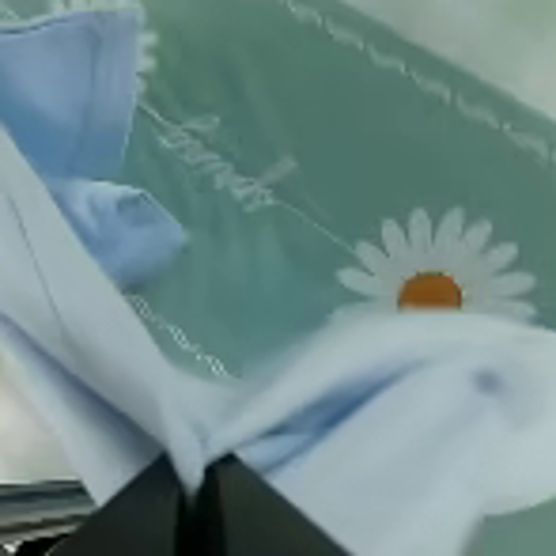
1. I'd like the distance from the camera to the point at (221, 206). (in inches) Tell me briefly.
23.4 inches from the camera.
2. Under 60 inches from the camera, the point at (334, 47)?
Yes
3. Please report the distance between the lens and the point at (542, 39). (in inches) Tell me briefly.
Looks like 22.5 inches.
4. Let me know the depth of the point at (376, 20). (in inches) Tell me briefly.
About 23.6 inches.
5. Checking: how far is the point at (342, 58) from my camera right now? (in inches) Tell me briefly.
Maybe 23.5 inches.
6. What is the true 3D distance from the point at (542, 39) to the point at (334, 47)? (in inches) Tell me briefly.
Somewhere around 5.1 inches.
